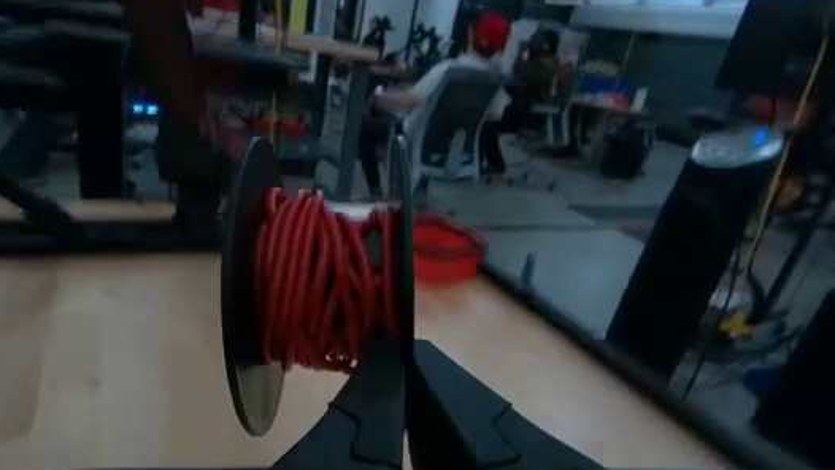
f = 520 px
Prompt: The wound red coil width (cm)?
Response: 3.1 centimetres

Prompt: How far apart are the wound red coil at [323, 286] and the spool at [256, 378] in real space, point to point?
(A) 1.0 centimetres (B) 4.1 centimetres (C) 1.6 centimetres (D) 2.6 centimetres
Response: (D)

Prompt: Checking: how far is the wound red coil from my camera right now?
(A) 15.9 centimetres (B) 11.3 centimetres
Response: (B)

Prompt: what depth is the spool at
(A) 20.7 centimetres (B) 11.6 centimetres
Response: (B)

